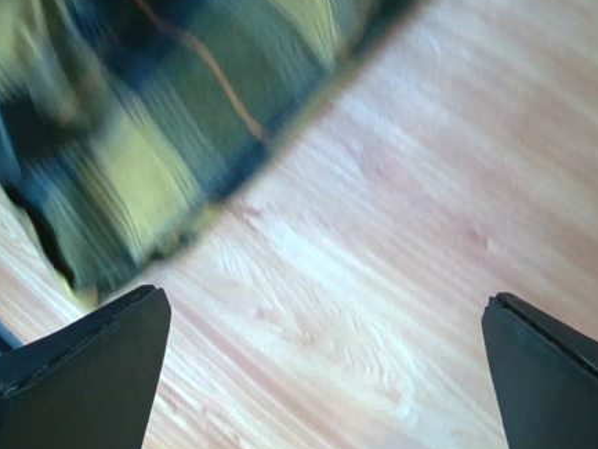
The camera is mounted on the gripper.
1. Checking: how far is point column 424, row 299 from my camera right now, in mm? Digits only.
252
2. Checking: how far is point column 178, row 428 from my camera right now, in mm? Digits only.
365
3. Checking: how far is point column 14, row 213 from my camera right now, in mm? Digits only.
379
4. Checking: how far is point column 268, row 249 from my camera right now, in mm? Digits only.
287
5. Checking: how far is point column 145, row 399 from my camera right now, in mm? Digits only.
138
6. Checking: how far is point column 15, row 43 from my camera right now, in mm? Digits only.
302
